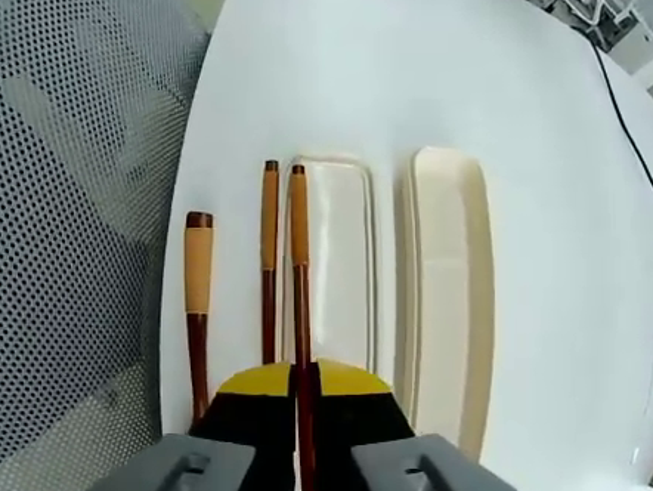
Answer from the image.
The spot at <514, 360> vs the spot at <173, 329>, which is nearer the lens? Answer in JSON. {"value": "spot at <173, 329>"}
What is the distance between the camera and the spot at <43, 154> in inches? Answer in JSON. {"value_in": 3.7}
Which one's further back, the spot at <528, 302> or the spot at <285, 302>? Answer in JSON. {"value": "spot at <528, 302>"}
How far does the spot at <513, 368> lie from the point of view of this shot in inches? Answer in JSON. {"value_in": 7.2}
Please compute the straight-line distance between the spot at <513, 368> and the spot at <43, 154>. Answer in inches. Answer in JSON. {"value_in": 12.1}
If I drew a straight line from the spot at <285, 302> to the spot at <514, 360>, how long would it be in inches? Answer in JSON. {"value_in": 6.6}
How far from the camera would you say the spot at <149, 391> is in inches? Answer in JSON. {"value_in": 6.3}
